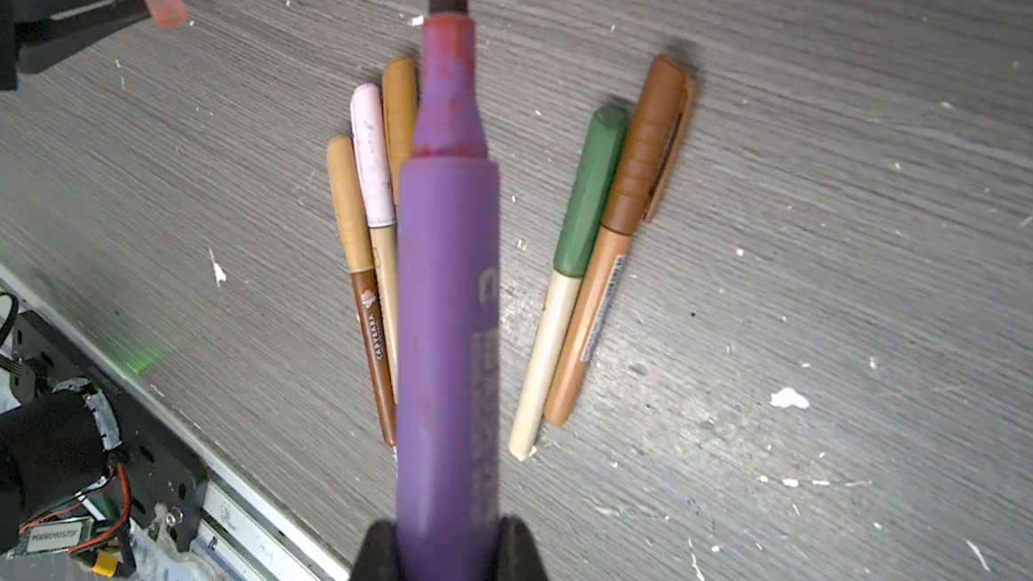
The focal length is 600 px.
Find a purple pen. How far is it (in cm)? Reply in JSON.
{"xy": [450, 179], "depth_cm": 7.3}
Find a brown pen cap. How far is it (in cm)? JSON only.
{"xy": [669, 87], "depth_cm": 19.8}
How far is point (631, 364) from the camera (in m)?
0.231
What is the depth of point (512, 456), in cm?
26.4
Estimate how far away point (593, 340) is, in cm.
22.8
